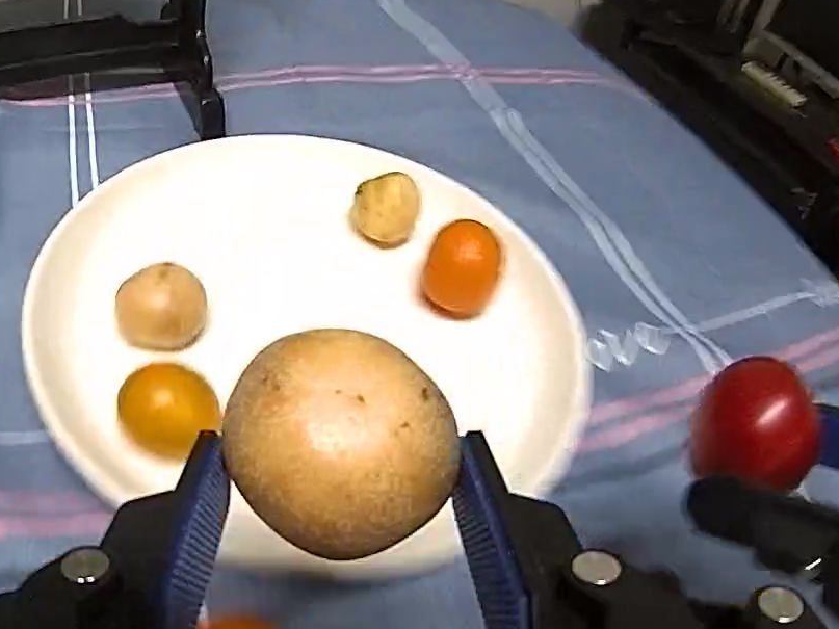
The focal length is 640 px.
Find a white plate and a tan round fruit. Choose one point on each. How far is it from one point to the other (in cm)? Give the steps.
White plate: pixel (254, 211), depth ≈ 34.7 cm
Tan round fruit: pixel (340, 437), depth ≈ 10.2 cm
Difference across the image ≈ 7.9 cm
Depth difference = 34.7 - 10.2 = 24.5 cm
Straight-line distance = sqrt(difference across the image^2 + depth difference^2) = sqrt(7.9^2 + 24.5^2) = 25.7 cm
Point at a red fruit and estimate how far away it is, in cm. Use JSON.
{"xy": [756, 427], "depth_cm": 12.7}
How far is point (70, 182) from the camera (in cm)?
35.9
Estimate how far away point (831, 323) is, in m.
0.369
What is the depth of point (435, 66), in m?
0.512
